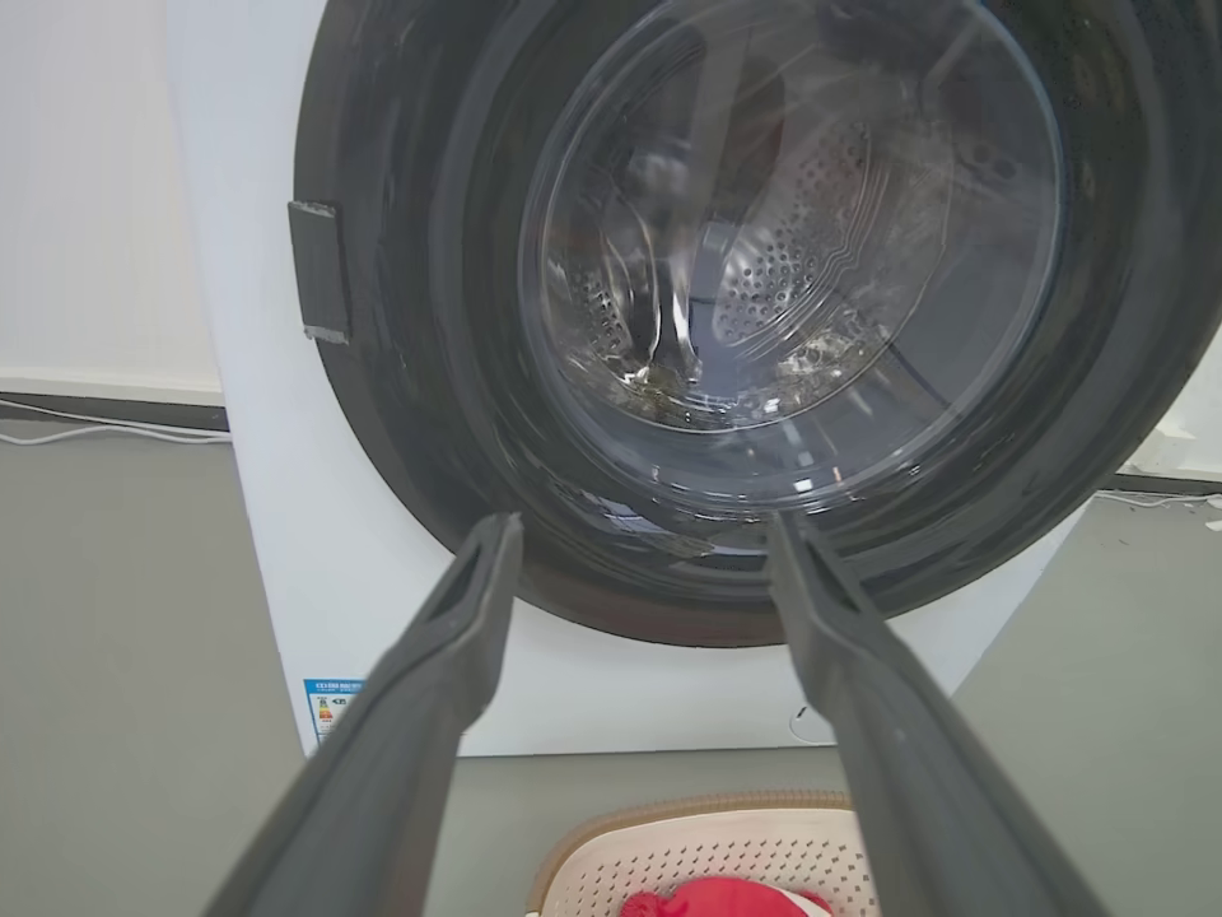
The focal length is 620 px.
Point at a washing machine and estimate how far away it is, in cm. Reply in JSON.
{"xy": [681, 265], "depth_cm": 36.0}
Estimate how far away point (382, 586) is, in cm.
40.6
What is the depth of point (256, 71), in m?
0.250
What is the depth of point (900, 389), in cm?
41.3
